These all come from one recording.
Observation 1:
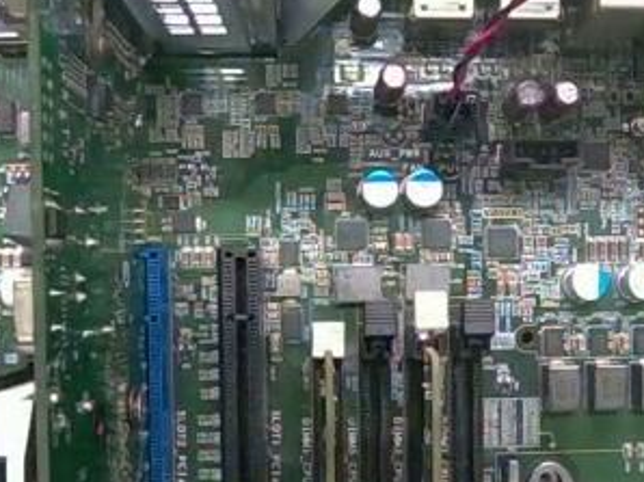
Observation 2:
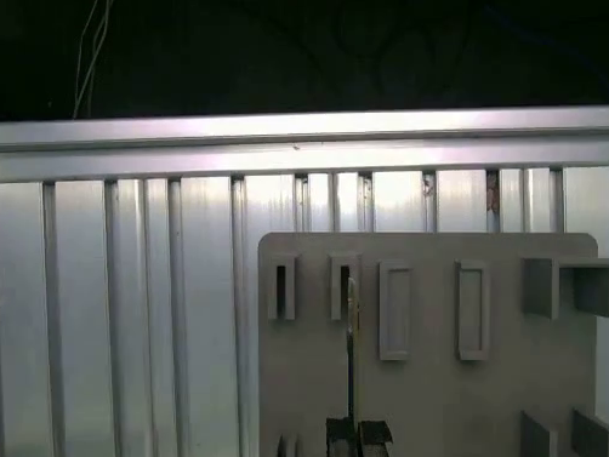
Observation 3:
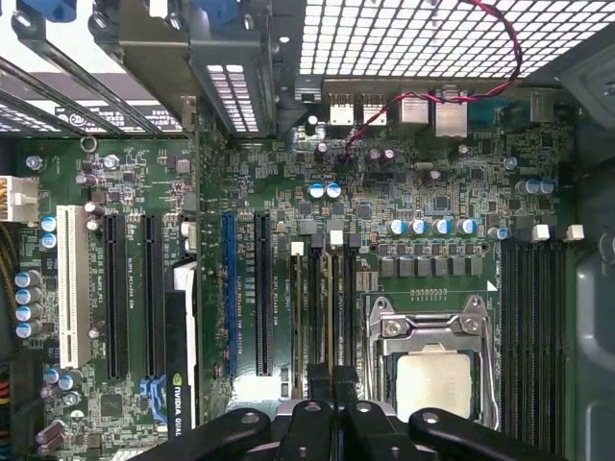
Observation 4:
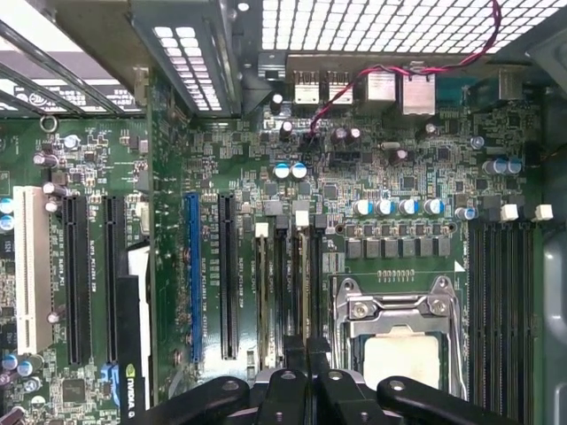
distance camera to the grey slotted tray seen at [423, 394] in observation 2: 285 mm.
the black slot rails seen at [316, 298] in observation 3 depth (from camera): 215 mm.
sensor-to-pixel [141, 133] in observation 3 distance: 204 mm.
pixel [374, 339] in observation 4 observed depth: 195 mm.
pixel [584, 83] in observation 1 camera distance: 192 mm.
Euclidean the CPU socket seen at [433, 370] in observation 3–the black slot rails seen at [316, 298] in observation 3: 78 mm.
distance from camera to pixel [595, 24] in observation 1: 175 mm.
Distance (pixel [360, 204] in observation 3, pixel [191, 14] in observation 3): 138 mm.
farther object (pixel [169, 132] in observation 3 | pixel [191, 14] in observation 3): Pixel [169, 132] in observation 3.
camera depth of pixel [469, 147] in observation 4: 205 mm.
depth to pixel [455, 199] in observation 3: 222 mm.
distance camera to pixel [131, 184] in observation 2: 307 mm.
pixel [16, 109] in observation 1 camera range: 193 mm.
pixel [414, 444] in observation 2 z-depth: 285 mm.
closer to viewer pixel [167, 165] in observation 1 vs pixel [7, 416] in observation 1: Pixel [7, 416] in observation 1.
